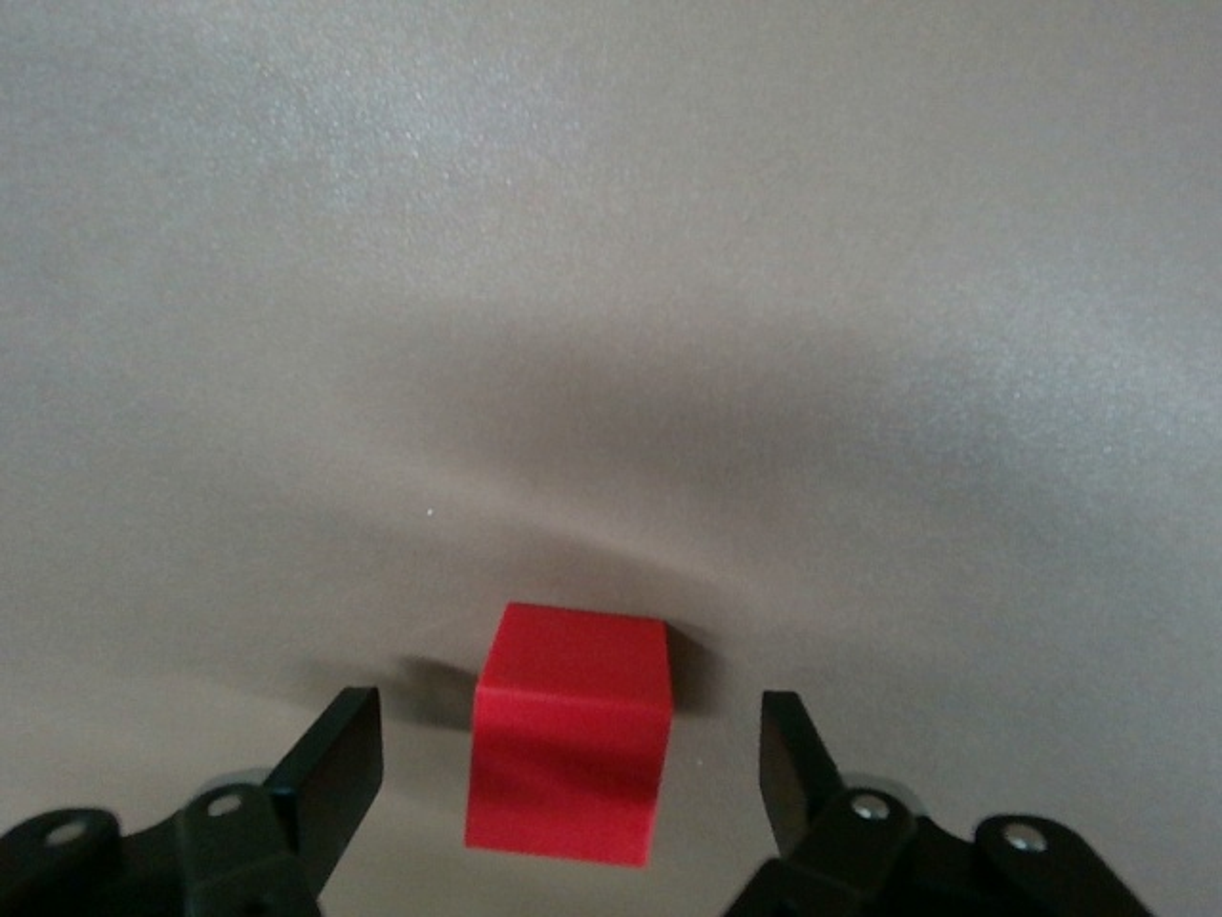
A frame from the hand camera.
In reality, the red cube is 3.3 cm wide.
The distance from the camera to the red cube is 12.6 cm.
